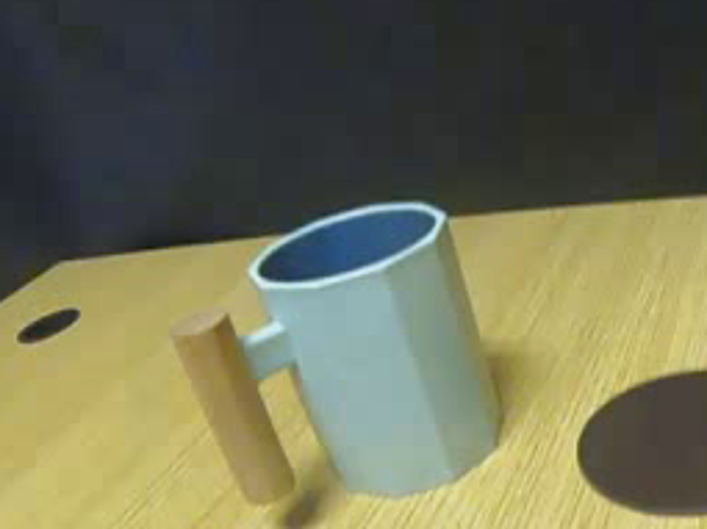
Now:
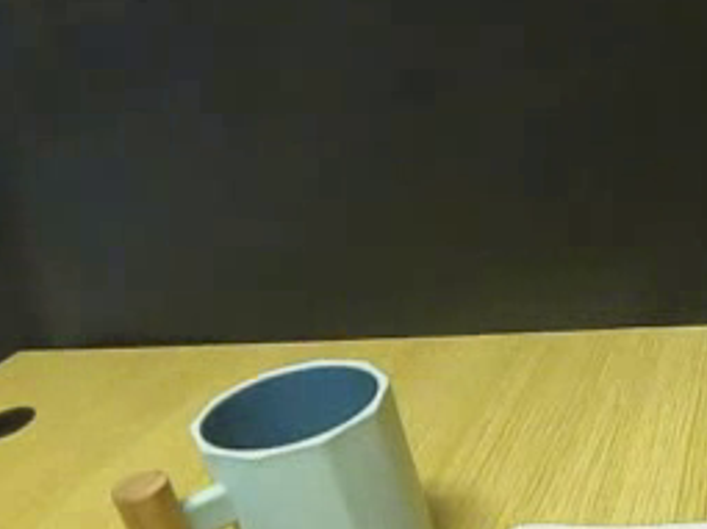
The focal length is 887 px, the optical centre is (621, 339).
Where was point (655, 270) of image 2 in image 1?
[695, 140]
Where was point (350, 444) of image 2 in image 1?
[410, 272]
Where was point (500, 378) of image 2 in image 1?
[548, 243]
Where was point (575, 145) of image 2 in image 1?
[612, 18]
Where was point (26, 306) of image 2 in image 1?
[64, 216]
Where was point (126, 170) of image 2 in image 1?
[159, 72]
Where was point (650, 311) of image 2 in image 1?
[691, 183]
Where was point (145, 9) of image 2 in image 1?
out of view
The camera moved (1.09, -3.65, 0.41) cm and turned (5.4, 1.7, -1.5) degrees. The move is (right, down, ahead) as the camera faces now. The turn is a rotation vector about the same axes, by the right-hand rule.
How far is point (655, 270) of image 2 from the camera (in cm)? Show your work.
In image 1: (695, 140)
Lens distortion: too large to triangulate
Estimated depth ≈ 51.1 cm
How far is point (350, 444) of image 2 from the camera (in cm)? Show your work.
In image 1: (410, 272)
Lens distortion: too large to triangulate
Estimated depth ≈ 27.7 cm
